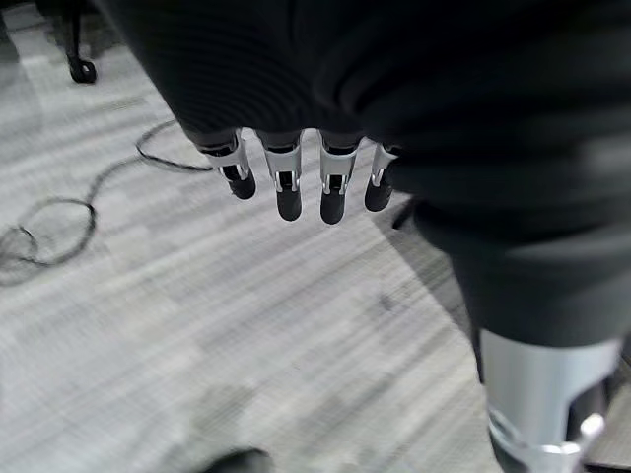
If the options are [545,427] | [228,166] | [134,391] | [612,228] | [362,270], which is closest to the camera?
[612,228]

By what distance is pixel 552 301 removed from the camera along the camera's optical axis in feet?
0.198

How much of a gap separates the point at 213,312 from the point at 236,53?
61.9cm

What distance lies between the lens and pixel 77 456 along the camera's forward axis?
496 mm

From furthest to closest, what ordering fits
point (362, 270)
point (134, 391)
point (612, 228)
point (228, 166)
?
point (362, 270)
point (134, 391)
point (228, 166)
point (612, 228)

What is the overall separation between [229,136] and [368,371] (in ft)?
2.029

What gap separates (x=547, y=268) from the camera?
0.184ft

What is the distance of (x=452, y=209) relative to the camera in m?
0.064

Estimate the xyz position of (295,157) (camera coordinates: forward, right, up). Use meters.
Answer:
(0.145, -0.013, 0.046)

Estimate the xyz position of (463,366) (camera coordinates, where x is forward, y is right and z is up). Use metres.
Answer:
(0.691, 0.315, -0.248)

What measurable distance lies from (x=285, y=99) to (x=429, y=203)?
42mm

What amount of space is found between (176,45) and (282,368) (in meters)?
0.609

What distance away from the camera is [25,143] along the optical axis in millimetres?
688

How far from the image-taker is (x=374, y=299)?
27.83 inches

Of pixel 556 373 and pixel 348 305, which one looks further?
pixel 348 305

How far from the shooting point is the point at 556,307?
0.061 metres

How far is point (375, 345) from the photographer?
0.665 m

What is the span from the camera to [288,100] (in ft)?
0.242

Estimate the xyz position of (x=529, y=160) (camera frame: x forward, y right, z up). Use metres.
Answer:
(0.050, 0.033, 0.015)

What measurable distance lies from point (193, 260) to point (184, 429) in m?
0.317

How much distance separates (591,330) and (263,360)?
60.3cm

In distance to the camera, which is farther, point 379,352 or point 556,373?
point 379,352
